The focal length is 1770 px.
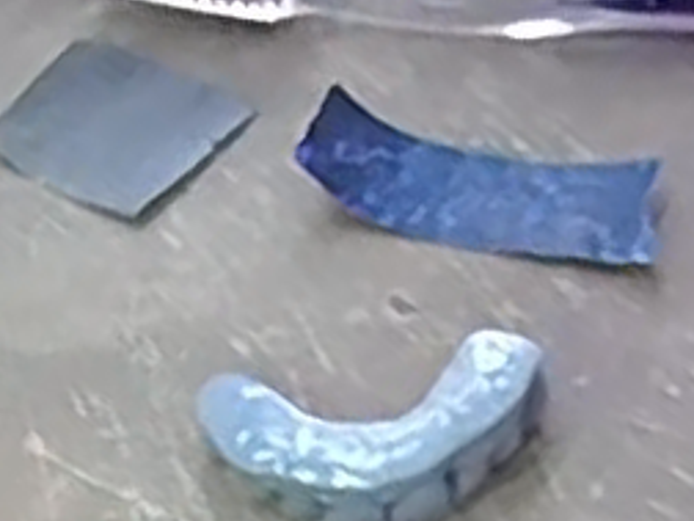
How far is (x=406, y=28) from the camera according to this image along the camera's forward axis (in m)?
0.315

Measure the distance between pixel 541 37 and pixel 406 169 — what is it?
0.133ft

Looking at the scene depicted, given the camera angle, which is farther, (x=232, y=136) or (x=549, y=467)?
(x=232, y=136)

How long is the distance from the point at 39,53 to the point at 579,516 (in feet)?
0.423

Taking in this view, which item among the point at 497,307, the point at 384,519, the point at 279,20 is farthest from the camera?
the point at 279,20

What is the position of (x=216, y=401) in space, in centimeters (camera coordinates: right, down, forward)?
(-1.8, 2.0, 25.4)

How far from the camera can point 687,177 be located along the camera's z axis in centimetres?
29.1

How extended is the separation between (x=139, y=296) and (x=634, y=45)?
3.88 inches

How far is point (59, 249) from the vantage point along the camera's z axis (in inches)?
11.22

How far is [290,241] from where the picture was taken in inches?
11.23

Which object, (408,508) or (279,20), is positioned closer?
(408,508)

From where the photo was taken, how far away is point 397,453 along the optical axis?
24.4cm

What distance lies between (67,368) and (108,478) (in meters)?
0.021

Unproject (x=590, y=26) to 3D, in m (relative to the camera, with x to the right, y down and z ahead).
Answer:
(0.043, -0.041, 0.310)

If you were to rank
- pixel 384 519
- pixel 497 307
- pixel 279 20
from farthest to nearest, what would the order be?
pixel 279 20 > pixel 497 307 > pixel 384 519

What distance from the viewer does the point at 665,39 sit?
30.9 cm

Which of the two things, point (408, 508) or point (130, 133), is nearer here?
point (408, 508)

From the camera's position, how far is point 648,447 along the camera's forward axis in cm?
25.9

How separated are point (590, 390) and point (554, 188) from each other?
0.039 metres

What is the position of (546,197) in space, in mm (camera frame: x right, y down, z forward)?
(33, -10, 288)

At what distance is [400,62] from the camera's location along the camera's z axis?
31.0 centimetres

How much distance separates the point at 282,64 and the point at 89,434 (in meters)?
0.080

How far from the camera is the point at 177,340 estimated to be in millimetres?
273
